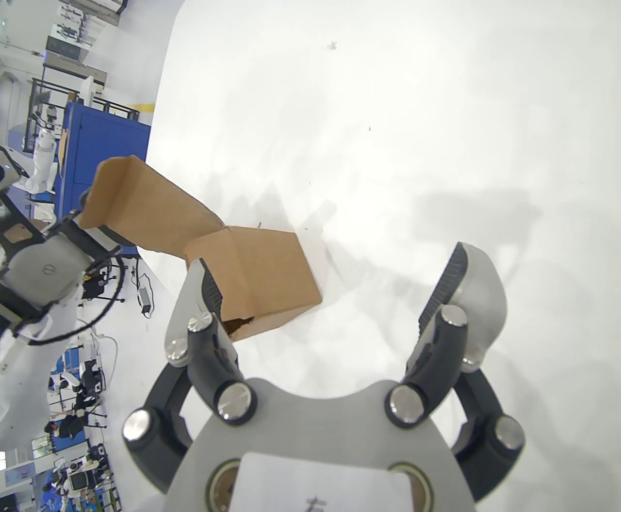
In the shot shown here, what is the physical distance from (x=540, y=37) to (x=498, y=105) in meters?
0.05

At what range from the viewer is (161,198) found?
176mm

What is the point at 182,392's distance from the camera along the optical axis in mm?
72

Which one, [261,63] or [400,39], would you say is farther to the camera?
[261,63]

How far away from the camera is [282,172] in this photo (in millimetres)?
264

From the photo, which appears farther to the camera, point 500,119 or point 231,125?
point 231,125

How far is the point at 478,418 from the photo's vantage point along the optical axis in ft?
0.23

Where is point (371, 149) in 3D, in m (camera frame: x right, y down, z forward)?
(0.042, -0.080, 0.201)

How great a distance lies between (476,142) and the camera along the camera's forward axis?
15.7 cm

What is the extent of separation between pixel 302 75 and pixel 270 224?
167mm

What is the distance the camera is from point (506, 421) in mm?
63

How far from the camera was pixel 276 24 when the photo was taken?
0.28m

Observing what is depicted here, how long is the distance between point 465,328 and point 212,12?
1.914 feet

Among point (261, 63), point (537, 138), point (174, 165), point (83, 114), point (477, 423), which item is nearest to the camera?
point (477, 423)

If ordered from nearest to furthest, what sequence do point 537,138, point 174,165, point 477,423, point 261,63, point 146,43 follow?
point 477,423 → point 537,138 → point 261,63 → point 174,165 → point 146,43

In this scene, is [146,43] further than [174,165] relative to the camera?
Yes

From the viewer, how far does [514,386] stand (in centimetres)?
14.0

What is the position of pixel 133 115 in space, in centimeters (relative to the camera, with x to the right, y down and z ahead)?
(-242.2, -162.0, 273.2)

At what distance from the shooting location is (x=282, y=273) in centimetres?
20.5

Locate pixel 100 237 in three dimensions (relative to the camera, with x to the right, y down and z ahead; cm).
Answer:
(-19.9, -0.4, 19.0)

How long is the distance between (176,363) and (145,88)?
390.7cm

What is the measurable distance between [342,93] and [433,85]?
0.271 ft
